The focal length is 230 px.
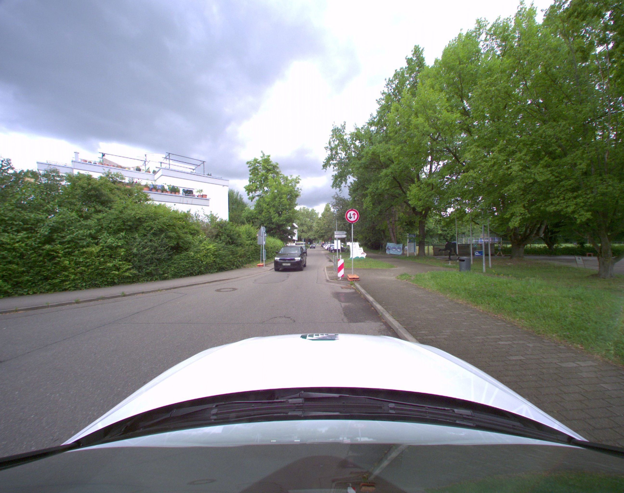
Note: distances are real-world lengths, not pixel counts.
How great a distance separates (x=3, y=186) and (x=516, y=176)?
20.3 metres

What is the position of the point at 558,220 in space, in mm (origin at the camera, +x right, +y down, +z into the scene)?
(12276, -1235, 11860)

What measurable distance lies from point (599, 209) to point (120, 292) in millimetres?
20398

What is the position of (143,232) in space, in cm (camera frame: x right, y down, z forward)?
(-715, -52, 966)

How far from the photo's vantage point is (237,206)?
3791cm

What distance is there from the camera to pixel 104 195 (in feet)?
30.5

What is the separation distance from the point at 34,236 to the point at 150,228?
3204 mm

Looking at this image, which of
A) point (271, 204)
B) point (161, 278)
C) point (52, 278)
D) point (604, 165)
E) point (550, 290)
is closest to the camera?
point (550, 290)

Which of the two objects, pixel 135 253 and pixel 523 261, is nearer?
pixel 135 253

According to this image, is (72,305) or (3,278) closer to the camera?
(72,305)

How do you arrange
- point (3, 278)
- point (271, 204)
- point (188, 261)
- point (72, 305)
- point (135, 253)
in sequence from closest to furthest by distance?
point (72, 305) < point (3, 278) < point (135, 253) < point (188, 261) < point (271, 204)

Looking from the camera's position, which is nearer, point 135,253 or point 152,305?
point 152,305

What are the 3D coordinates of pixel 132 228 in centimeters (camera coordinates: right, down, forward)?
(-757, -68, 959)

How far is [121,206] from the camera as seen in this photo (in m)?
9.27

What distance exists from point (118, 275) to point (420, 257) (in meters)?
25.6

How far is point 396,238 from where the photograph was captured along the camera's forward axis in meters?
38.9

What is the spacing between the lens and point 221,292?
8.06 m

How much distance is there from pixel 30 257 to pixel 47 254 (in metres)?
0.37

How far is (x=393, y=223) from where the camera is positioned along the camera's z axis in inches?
1510

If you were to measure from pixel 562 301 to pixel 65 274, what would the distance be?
13193 millimetres

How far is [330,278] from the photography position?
10603 mm

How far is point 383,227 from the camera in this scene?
39.7 metres

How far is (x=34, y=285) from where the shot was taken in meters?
7.20
